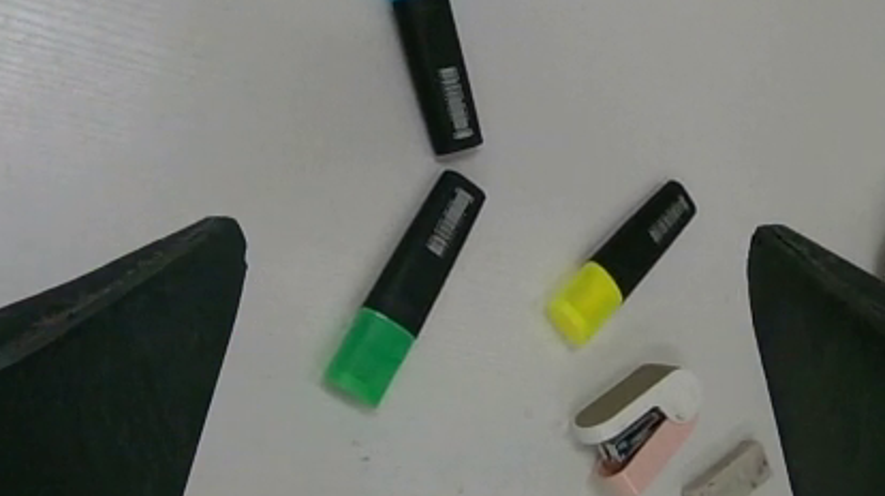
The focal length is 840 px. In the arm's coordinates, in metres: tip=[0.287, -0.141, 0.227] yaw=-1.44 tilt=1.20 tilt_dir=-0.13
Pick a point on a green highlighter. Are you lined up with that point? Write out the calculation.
Green highlighter: pixel (385, 328)
Where the gripper would land, going straight down: (206, 296)
Offset right in the image ≈ 0.067 m
Offset up in the image ≈ -0.011 m
Image right, in the arm's axes = (cos(yaw), sin(yaw)) = (cos(-1.44), sin(-1.44)) = (0.130, -0.991)
Image up, in the arm's axes = (-sin(yaw), cos(yaw)) = (0.991, 0.130)
Move = offset right × image right + offset up × image up = 0.067 × (0.130, -0.991) + (-0.011) × (0.991, 0.130) = (-0.002, -0.068) m
Goal = tip + move = (0.287, -0.141) + (-0.002, -0.068) = (0.285, -0.209) m
Distance to move = √((-0.002)² + (-0.068)²) = 0.068 m
Lined up (within 0.02 m)? 0.068 ≥ 0.02, so no
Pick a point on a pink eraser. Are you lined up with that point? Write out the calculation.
Pink eraser: pixel (627, 482)
Where the gripper would land, going straight down: (206, 296)
Offset right in the image ≈ 0.187 m
Offset up in the image ≈ -0.078 m
Image right, in the arm's axes = (cos(yaw), sin(yaw)) = (cos(-1.44), sin(-1.44)) = (0.130, -0.991)
Image up, in the arm's axes = (-sin(yaw), cos(yaw)) = (0.991, 0.130)
Move = offset right × image right + offset up × image up = 0.187 × (0.130, -0.991) + (-0.078) × (0.991, 0.130) = (-0.053, -0.195) m
Goal = tip + move = (0.287, -0.141) + (-0.053, -0.195) = (0.234, -0.336) m
Distance to move = √((-0.053)² + (-0.195)²) = 0.202 m
Lined up (within 0.02 m)? 0.202 ≥ 0.02, so no
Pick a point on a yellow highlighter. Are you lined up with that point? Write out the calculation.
Yellow highlighter: pixel (599, 289)
Where the gripper would land, going straight down: (206, 296)
Offset right in the image ≈ 0.176 m
Offset up in the image ≈ 0.008 m
Image right, in the arm's axes = (cos(yaw), sin(yaw)) = (cos(-1.44), sin(-1.44)) = (0.130, -0.991)
Image up, in the arm's axes = (-sin(yaw), cos(yaw)) = (0.991, 0.130)
Move = offset right × image right + offset up × image up = 0.176 × (0.130, -0.991) + 0.008 × (0.991, 0.130) = (0.031, -0.173) m
Goal = tip + move = (0.287, -0.141) + (0.031, -0.173) = (0.318, -0.314) m
Distance to move = √(0.031² + (-0.173)²) = 0.176 m
Lined up (within 0.02 m)? 0.176 ≥ 0.02, so no
